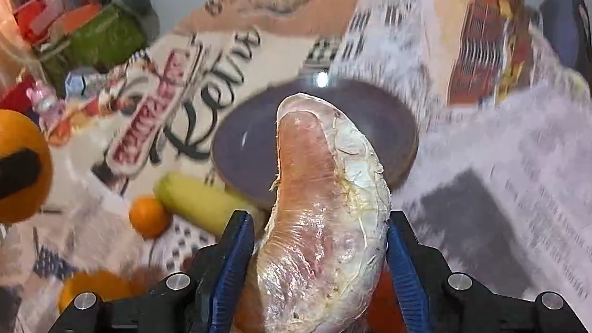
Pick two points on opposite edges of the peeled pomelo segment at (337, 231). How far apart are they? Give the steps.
Real span ≈ 4.1 cm
Opposite edges: (270, 217), (385, 241)
Span in pixels = √((385 - 270)² + (241 - 217)²) = 117 px
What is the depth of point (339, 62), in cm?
42.6
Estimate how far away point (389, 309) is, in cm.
16.0
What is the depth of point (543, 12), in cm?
103.8
